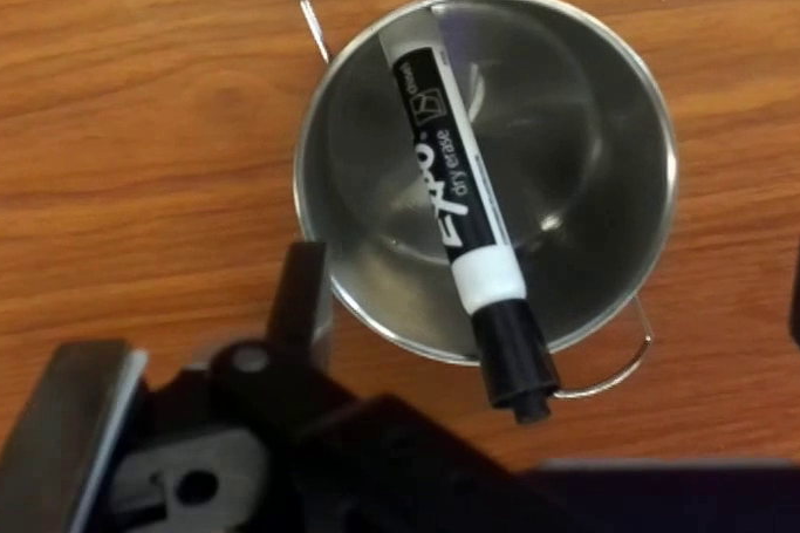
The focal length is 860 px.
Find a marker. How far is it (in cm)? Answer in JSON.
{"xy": [518, 368], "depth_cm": 20.8}
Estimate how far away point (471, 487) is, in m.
0.085
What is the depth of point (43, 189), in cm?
27.7
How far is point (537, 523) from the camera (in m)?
0.078
